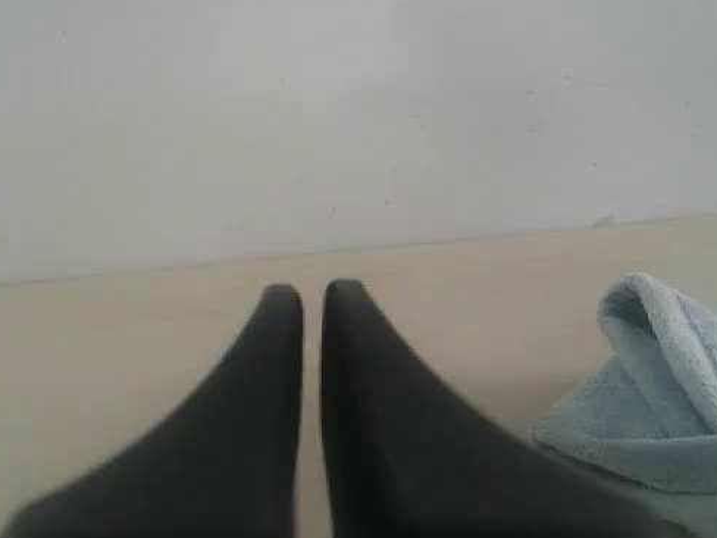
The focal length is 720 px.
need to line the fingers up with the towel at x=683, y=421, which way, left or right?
That's right.
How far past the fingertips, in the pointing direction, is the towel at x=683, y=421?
Around 197 mm forward.
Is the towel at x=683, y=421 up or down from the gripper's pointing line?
The gripper should go down.
